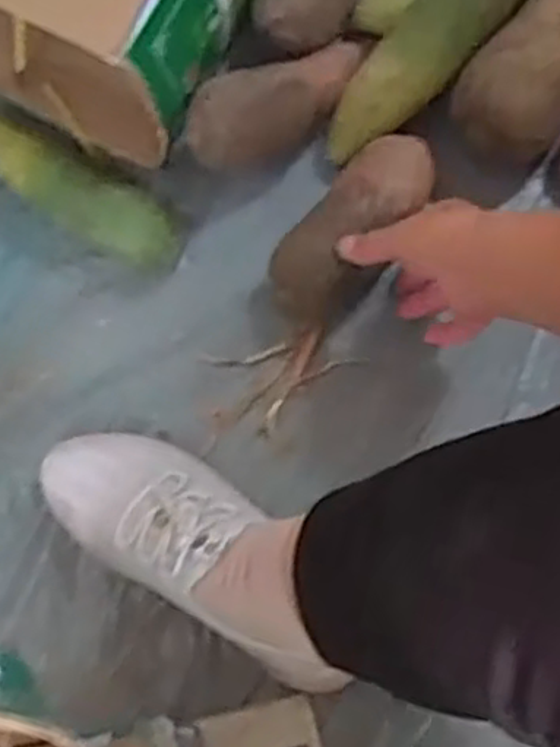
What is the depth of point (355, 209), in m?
0.63
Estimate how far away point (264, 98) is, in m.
0.66
